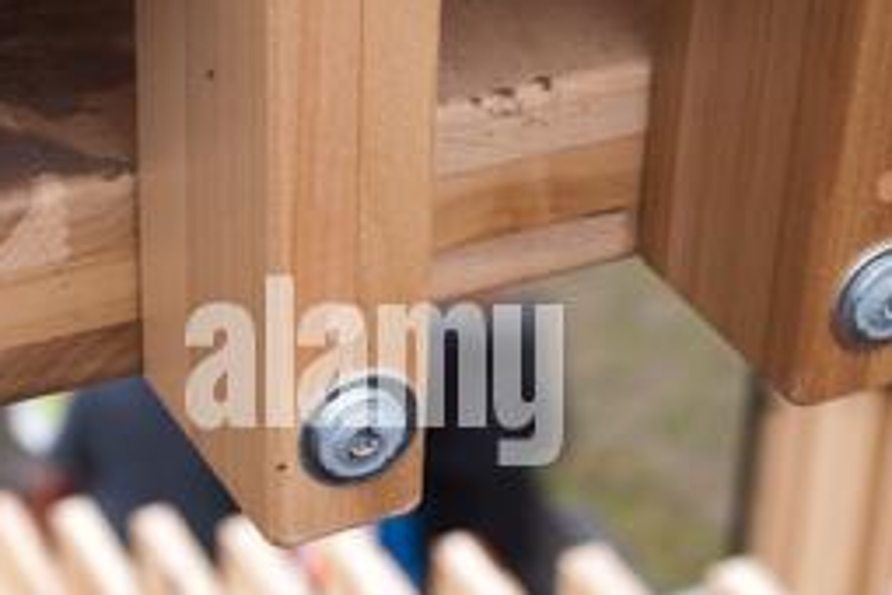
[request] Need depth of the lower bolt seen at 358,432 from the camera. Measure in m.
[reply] 0.878 meters.
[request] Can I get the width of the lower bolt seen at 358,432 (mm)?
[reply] 30 millimeters.
